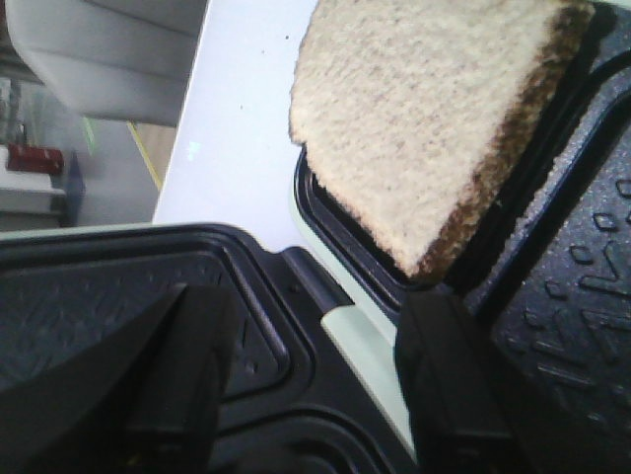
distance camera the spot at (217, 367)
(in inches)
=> 3.8in.
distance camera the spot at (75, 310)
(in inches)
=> 7.9in.
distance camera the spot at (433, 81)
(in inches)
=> 7.5in.
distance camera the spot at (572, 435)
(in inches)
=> 2.7in.
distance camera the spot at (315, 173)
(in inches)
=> 10.2in.
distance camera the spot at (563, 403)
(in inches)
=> 6.2in.
